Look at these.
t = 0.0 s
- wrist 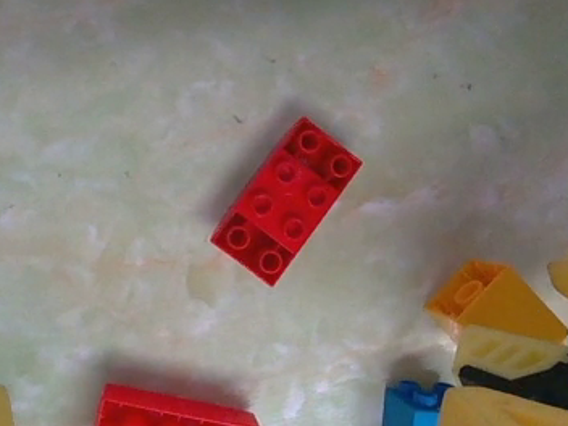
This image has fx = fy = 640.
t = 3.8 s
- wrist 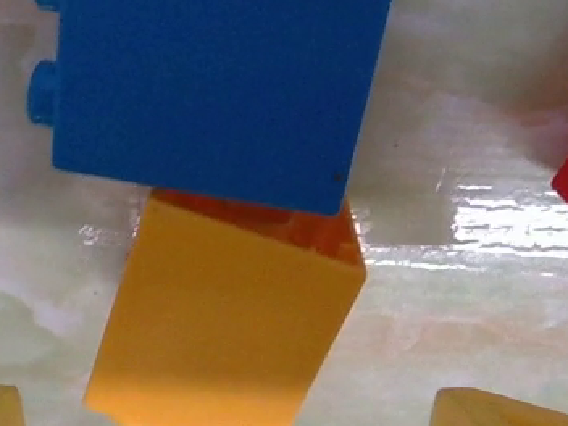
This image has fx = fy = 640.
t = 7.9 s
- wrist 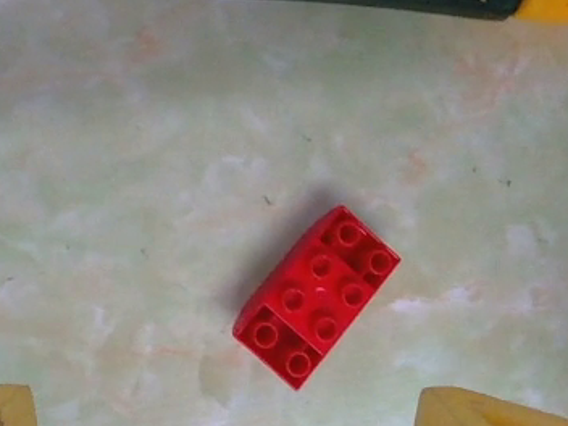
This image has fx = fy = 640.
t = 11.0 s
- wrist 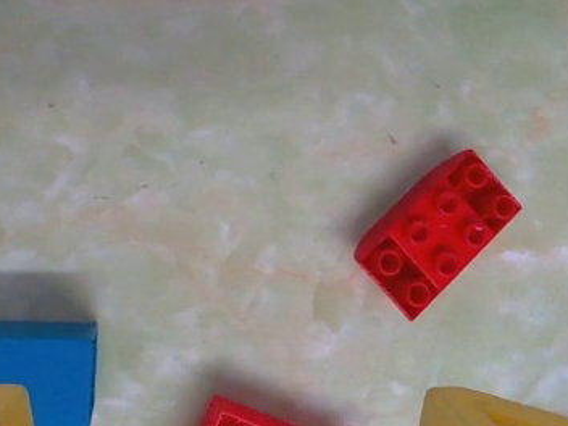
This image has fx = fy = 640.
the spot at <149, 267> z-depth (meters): 0.241
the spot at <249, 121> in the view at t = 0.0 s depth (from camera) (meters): 0.274
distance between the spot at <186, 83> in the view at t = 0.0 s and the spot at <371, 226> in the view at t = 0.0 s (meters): 0.103
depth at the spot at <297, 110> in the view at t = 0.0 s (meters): 0.279
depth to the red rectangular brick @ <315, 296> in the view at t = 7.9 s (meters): 0.238
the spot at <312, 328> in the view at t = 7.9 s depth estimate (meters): 0.235
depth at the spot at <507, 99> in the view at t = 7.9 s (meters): 0.285
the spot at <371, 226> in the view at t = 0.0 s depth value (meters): 0.286
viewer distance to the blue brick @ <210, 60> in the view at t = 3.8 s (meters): 0.075
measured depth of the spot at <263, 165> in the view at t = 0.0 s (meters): 0.262
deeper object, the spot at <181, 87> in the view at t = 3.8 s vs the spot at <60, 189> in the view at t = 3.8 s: spot at <60, 189> in the view at t = 3.8 s
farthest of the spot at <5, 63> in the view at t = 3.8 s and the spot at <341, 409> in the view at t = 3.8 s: spot at <341, 409> in the view at t = 3.8 s
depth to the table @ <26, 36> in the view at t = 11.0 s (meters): 0.230
